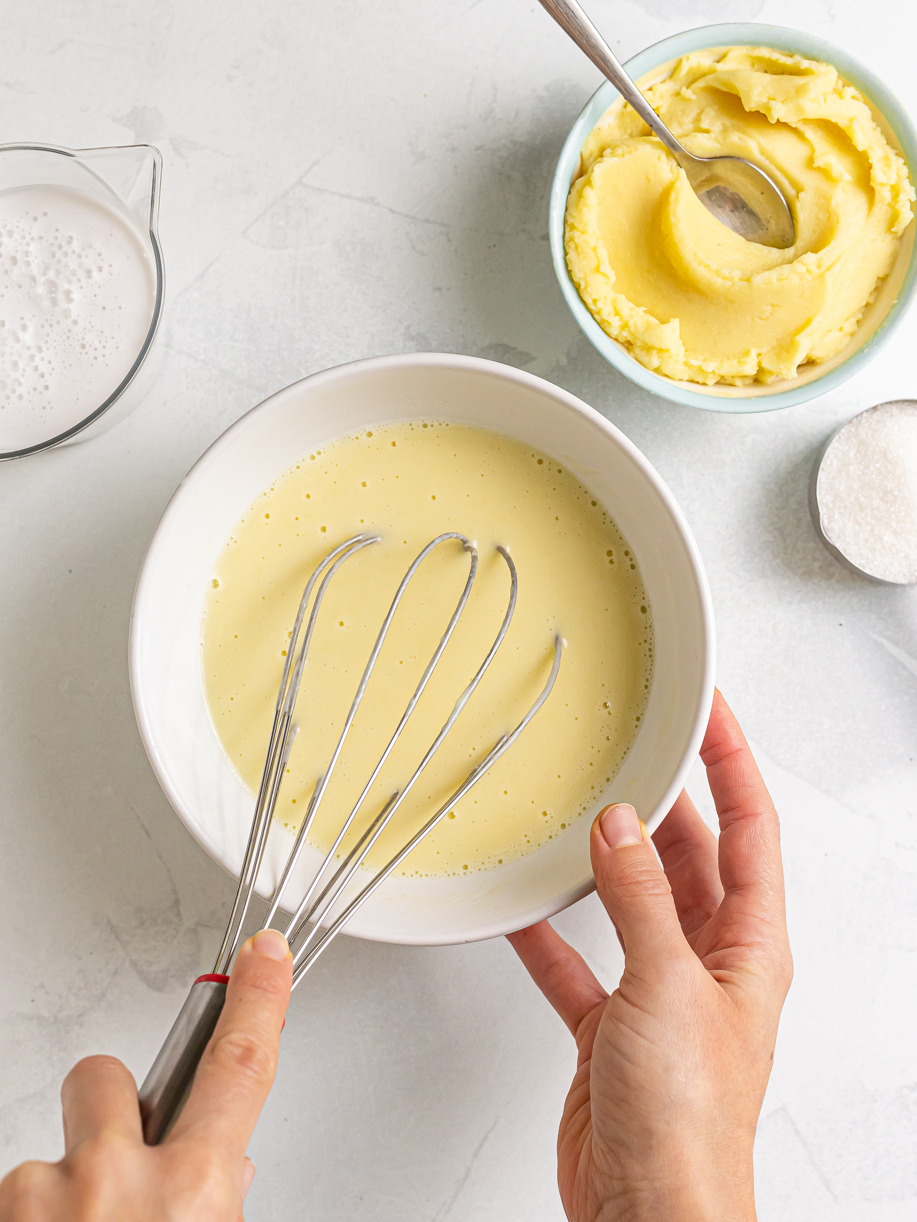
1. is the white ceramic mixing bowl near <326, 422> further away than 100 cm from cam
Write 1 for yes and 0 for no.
0
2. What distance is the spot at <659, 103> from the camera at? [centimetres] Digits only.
44.4
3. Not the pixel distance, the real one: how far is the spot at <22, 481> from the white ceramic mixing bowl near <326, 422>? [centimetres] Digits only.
13.3
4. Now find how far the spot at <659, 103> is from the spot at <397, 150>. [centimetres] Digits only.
10.6
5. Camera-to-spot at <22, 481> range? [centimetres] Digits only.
46.3
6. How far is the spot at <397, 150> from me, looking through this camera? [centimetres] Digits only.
47.0
